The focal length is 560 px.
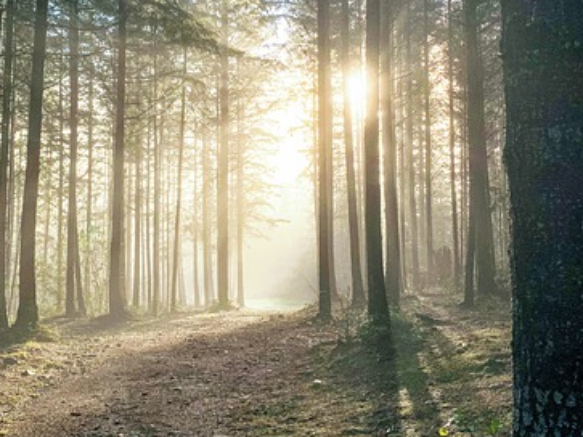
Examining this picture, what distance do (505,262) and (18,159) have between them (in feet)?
73.3

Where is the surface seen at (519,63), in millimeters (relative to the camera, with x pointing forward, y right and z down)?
(3232, 1241, -865)

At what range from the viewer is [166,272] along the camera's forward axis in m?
29.8

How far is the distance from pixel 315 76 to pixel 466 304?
8.30 m

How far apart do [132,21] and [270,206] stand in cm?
1678

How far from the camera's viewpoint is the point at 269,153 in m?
28.2

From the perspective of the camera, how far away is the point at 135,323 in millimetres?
17531

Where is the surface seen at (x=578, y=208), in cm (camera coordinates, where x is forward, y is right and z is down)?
(319, 149, -7)

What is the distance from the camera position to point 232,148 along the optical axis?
2732 centimetres

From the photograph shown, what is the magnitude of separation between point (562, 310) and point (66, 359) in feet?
32.5

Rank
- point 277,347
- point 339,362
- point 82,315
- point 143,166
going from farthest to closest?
point 143,166 > point 82,315 > point 277,347 > point 339,362

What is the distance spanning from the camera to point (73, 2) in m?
12.4

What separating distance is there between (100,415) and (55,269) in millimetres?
28252

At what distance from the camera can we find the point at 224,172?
2221 cm

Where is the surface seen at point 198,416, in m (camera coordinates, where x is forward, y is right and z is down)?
(7.30, -1.21, 2.49)

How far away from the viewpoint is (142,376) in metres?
9.54

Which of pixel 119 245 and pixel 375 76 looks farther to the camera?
pixel 119 245

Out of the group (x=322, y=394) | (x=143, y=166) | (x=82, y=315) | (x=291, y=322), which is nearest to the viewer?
(x=322, y=394)

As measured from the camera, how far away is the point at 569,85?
3.18 m

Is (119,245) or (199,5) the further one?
(199,5)

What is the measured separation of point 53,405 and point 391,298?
10.2m

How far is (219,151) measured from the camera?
22416 millimetres

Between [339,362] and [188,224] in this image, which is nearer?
[339,362]
